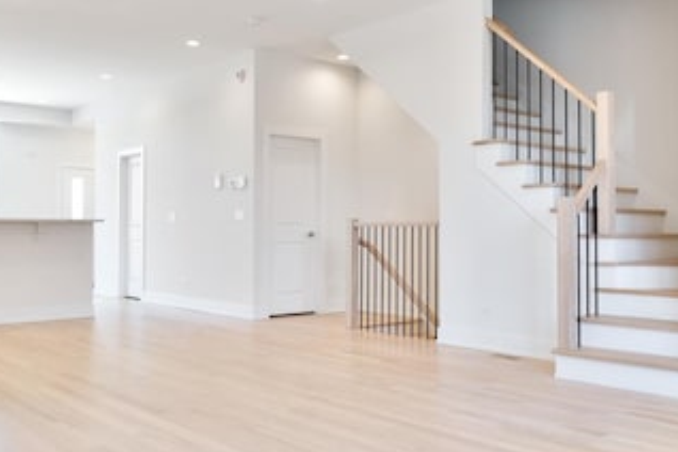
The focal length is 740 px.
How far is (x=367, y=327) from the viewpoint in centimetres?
738

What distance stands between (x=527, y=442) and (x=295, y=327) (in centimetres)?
414

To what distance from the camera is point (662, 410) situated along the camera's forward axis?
397 cm

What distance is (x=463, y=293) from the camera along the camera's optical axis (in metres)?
6.27

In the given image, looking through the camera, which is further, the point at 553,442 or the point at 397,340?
the point at 397,340

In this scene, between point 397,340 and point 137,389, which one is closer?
point 137,389

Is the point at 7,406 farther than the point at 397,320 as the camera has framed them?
No

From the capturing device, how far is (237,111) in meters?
8.29

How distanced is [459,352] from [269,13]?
11.4ft

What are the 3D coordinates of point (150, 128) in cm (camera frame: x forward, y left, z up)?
(990, 252, 131)

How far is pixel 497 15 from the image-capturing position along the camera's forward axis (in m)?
7.26

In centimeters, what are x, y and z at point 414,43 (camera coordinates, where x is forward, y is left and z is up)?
(660, -69, 166)

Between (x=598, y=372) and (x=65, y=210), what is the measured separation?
10095 millimetres

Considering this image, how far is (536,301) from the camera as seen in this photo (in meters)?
5.72

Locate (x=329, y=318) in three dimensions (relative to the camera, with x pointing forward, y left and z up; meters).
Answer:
(8.08, 0.10, -1.01)

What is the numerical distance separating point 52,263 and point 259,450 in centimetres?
537

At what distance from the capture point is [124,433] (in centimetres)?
365

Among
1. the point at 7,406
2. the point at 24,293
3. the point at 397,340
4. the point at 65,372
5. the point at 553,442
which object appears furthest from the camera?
the point at 24,293

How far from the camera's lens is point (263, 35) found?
7.50 metres

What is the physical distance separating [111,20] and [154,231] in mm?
3435

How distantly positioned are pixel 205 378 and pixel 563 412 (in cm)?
230

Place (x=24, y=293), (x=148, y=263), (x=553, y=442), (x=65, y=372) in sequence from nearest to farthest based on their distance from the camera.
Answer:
(x=553, y=442), (x=65, y=372), (x=24, y=293), (x=148, y=263)

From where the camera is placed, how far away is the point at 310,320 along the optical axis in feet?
25.8
